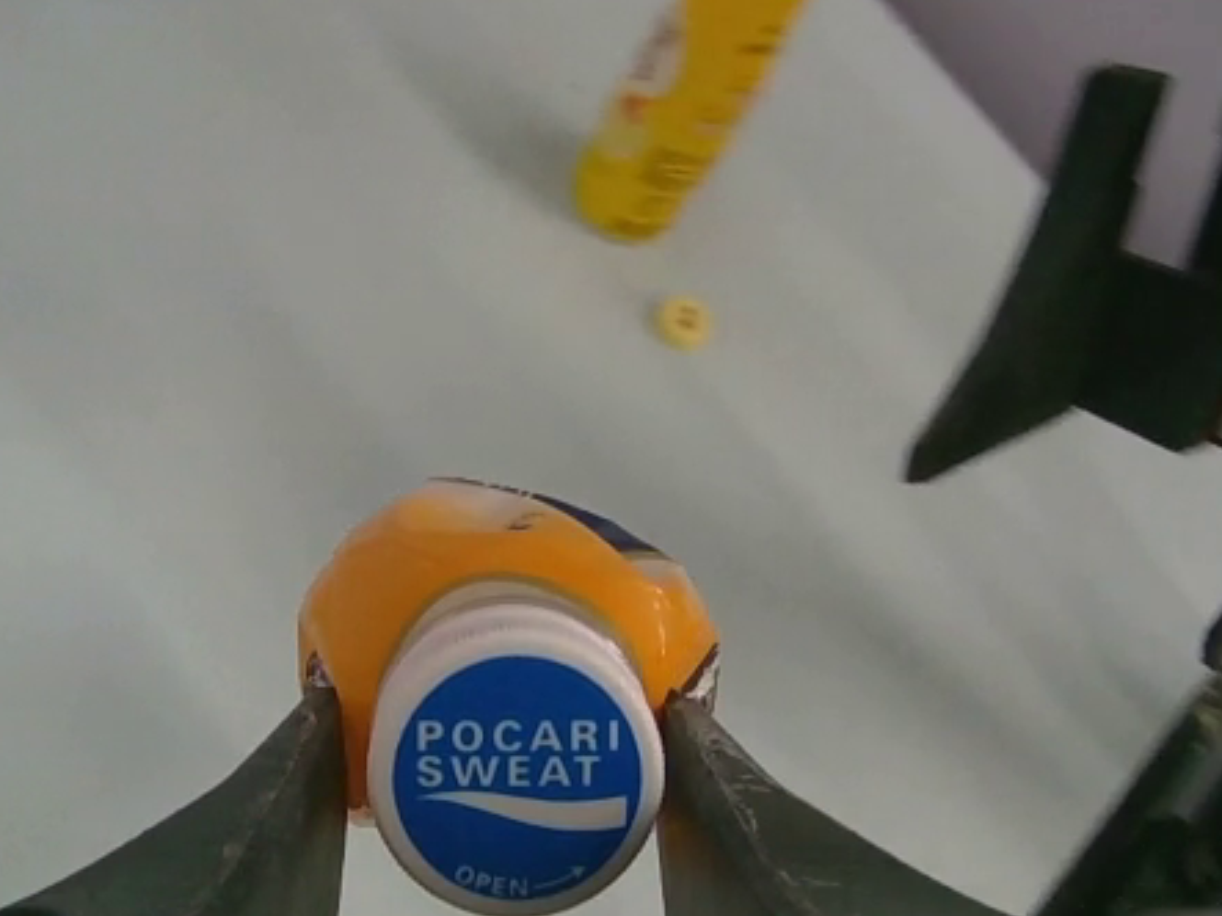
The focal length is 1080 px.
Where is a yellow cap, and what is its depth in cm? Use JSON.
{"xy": [677, 324], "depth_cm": 60.4}
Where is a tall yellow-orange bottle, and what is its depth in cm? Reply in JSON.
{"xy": [707, 70], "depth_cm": 51.3}
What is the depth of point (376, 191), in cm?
57.8
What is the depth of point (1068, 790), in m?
0.588
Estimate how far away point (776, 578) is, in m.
0.574
